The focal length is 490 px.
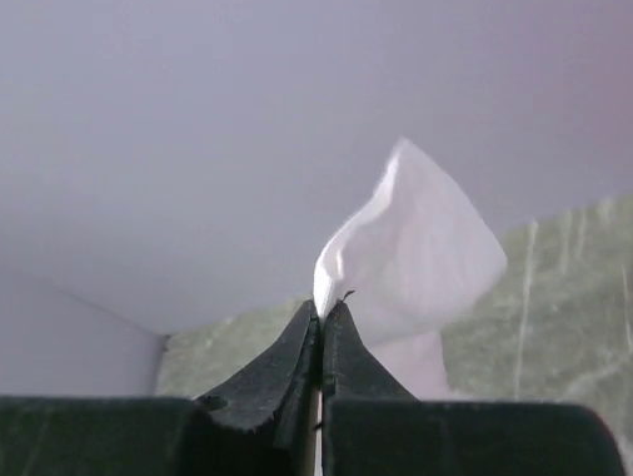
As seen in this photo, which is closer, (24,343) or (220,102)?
(220,102)

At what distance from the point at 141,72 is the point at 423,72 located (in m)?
0.292

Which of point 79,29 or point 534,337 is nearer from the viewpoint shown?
point 79,29

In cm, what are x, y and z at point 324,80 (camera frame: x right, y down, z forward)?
(0.9, -16.3, 51.4)

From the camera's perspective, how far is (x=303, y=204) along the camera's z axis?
0.682 meters

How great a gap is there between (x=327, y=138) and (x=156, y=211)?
0.293 metres

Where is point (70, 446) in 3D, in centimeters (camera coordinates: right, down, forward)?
(-1.6, 1.4, 3.2)

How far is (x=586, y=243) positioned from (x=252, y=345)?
0.574 m

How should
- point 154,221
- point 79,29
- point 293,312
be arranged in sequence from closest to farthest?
point 79,29
point 154,221
point 293,312

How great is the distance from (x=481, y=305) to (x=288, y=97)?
0.365 m

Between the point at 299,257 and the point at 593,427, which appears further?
the point at 299,257

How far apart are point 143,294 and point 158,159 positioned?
39.4 cm

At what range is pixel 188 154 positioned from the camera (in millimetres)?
619

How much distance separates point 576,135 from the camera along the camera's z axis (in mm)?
538

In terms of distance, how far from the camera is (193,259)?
82.5cm

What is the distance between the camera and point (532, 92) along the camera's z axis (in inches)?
19.68

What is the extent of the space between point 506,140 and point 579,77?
10.2cm

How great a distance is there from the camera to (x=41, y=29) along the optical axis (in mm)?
498

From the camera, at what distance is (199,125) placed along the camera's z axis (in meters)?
0.580

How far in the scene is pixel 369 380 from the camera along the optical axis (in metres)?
0.085

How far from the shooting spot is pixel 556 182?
23.62 inches

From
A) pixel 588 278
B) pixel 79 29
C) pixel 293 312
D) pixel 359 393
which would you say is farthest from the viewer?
pixel 293 312

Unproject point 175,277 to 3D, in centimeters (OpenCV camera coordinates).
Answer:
(-24.7, 7.0, 87.5)
